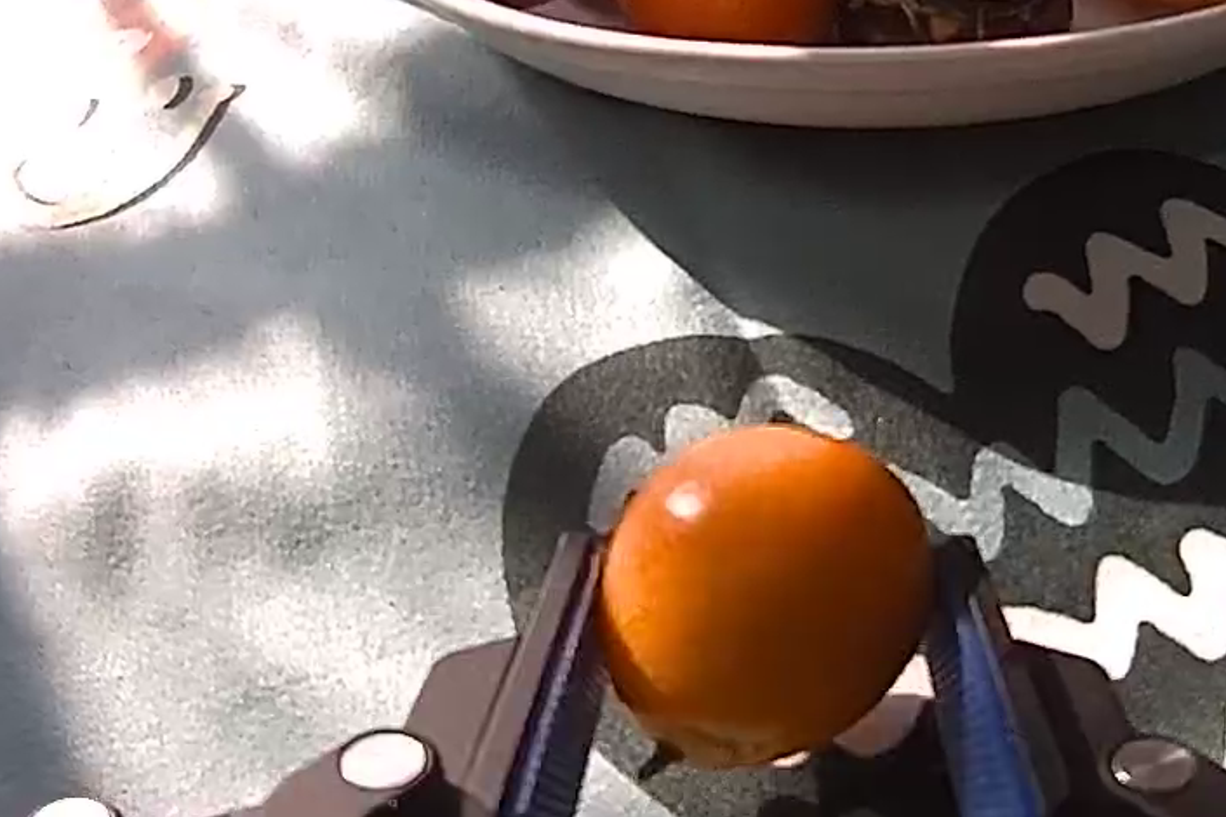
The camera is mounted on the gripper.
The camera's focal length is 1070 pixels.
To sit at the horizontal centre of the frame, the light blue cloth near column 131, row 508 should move right.
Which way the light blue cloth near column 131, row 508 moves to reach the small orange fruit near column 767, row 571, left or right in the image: right.
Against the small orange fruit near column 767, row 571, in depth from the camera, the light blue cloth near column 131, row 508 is farther.
